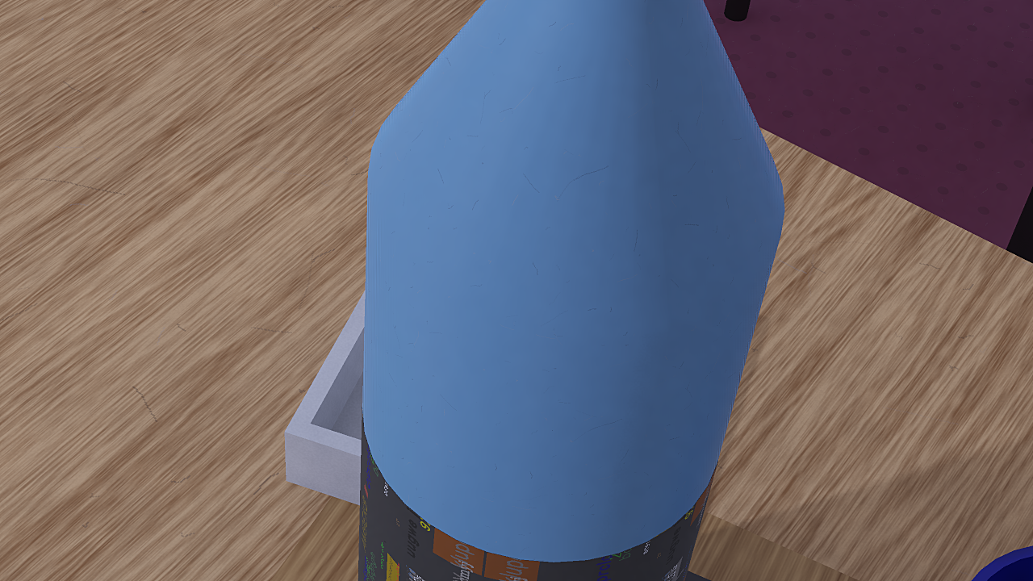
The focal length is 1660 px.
From where the picture was taken, pixel (404,43) is about 0.75 m away.
Of pixel (315,388) and pixel (547,518), the camera is closer to pixel (547,518).
The camera sees pixel (77,164) at a depth of 0.68 m.
Depth-wise, of pixel (608,115) and pixel (504,573), the nearer is pixel (608,115).
